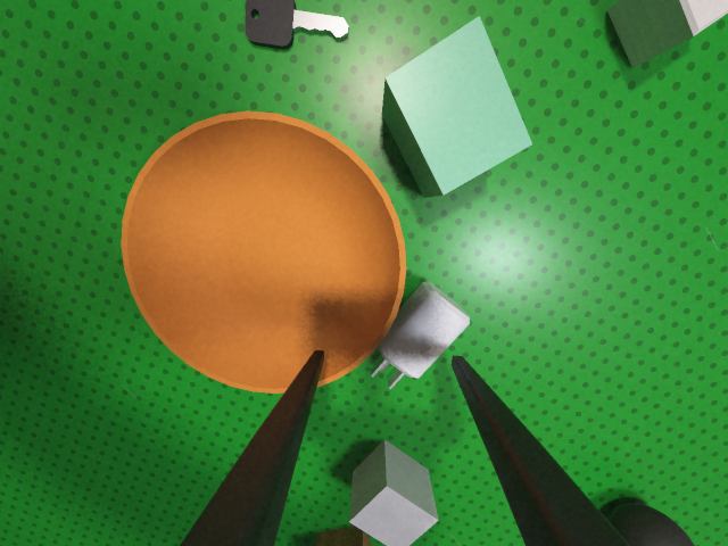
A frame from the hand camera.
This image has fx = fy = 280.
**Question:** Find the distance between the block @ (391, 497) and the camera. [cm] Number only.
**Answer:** 16.6

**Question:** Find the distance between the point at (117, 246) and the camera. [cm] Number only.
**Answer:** 17.0

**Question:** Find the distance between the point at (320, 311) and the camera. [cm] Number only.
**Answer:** 17.1

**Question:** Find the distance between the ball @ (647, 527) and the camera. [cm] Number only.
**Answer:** 17.7

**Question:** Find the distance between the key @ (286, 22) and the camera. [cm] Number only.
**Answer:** 13.8

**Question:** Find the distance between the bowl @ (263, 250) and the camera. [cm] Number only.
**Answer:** 16.4

